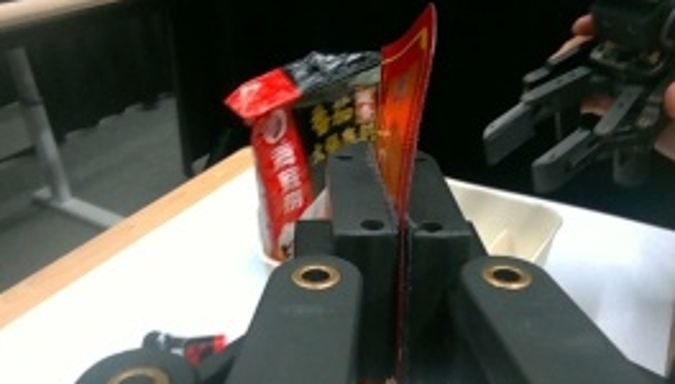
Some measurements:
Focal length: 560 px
<question>How far does the camera sit from pixel (134, 119) in cm? Answer in JSON.</question>
<answer>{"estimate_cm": 269}</answer>
<question>How far does the camera sit from pixel (405, 264) in cm? Answer in JSON.</question>
<answer>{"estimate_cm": 9}</answer>
<question>How far does the camera sit from pixel (200, 47) in cm? Answer in JSON.</question>
<answer>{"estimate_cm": 159}</answer>
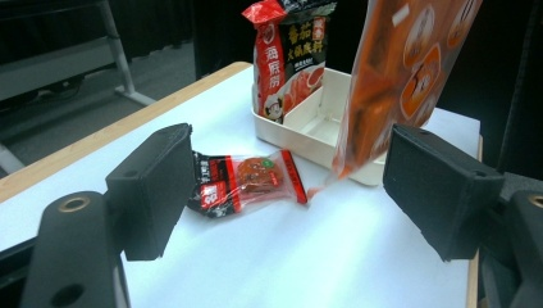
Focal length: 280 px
<question>How far does the camera sit from pixel (1, 195) in cm? Answer in JSON.</question>
<answer>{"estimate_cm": 36}</answer>
<question>How far does the camera sit from pixel (260, 207) in cm? Answer in JSON.</question>
<answer>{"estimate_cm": 35}</answer>
<question>How far does the camera sit from pixel (156, 67) in cm? Answer in JSON.</question>
<answer>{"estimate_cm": 226}</answer>
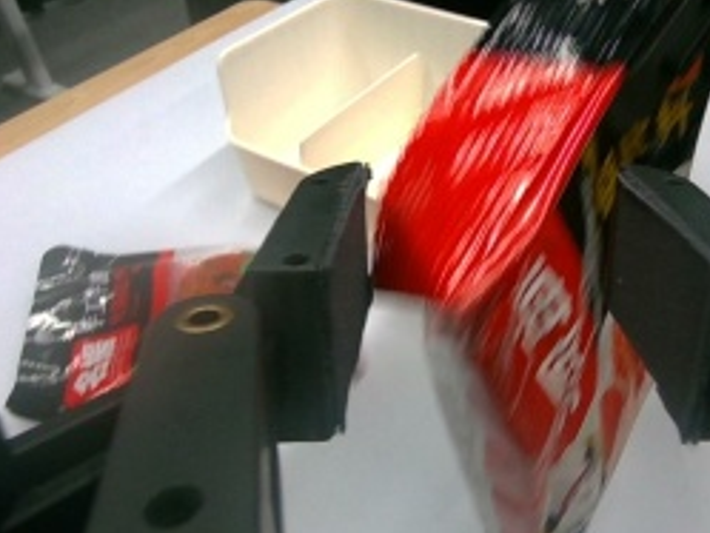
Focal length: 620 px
<question>How far does the camera sit from pixel (332, 309) in cm? Answer in JSON.</question>
<answer>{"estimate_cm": 8}</answer>
<question>How far does the camera sit from pixel (58, 260) in cm? Answer in JSON.</question>
<answer>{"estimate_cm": 36}</answer>
<question>How far does the camera sit from pixel (27, 9) in cm? Answer in JSON.</question>
<answer>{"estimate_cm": 224}</answer>
